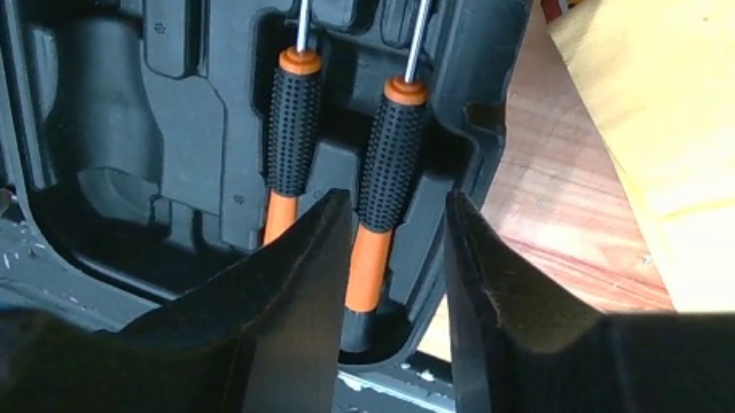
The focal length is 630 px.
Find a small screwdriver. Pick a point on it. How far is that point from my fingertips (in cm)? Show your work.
Where the fingertips would meet: at (395, 208), depth ~ 14.9 cm
Small screwdriver: at (390, 163), depth ~ 16.7 cm
Forward = object depth - fingertip depth = 16.7 - 14.9 = 1.8 cm
Right of the fingertips ~ -0.2 cm
Down from the fingertips ~ -1.0 cm
Distance = sqrt(forward**2 + right**2 + down**2) = sqrt(1.8**2 + (-0.2)**2 + (-1.0)**2) = 2.1 cm
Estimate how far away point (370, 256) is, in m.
0.18
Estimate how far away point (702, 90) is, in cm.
15.5
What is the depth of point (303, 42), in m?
0.16
